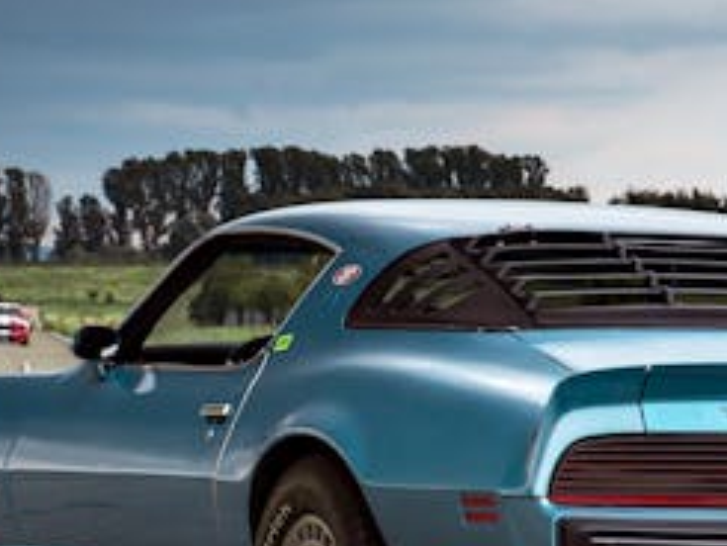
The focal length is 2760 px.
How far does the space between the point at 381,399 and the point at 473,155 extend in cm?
6256

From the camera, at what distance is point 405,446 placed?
710cm

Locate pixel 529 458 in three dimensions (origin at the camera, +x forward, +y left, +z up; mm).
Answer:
(6785, -398, -450)

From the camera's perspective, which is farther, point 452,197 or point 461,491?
point 452,197

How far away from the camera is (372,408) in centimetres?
727

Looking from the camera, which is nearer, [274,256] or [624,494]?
[624,494]

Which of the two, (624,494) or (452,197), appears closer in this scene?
(624,494)

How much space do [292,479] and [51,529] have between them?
1.38 m

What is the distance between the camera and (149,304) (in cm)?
863

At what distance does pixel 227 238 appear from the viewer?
8540 mm

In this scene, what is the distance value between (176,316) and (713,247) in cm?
174

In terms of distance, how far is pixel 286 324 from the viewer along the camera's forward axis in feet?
26.0

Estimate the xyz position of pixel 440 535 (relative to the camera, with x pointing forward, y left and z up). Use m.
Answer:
(6.97, -0.19, -0.66)

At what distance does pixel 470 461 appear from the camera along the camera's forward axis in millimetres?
6923

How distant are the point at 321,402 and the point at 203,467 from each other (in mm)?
663

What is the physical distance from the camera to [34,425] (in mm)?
8804

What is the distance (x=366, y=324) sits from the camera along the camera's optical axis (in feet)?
25.1

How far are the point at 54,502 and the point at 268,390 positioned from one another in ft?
3.76

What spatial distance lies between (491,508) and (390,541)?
1.23 feet

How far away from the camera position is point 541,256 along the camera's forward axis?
7.67 metres

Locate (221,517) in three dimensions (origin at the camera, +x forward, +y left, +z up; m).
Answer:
(7.90, 0.40, -0.70)
